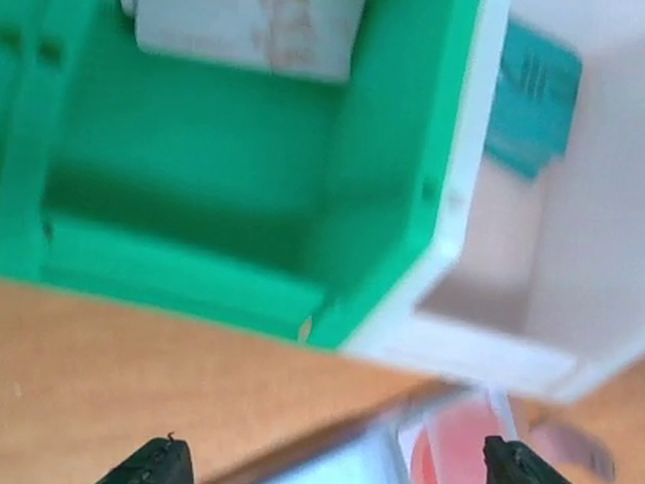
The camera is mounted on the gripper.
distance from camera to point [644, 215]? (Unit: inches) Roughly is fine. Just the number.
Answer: 10
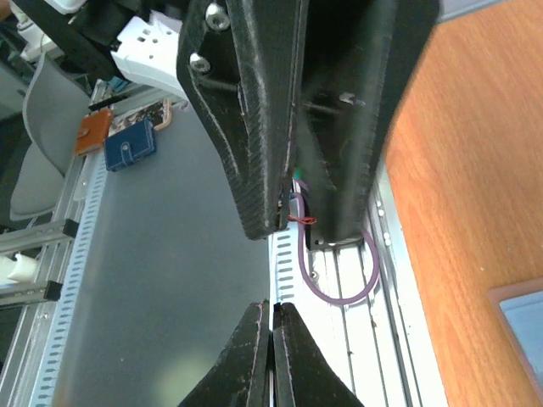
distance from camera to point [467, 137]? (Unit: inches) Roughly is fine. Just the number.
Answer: 16
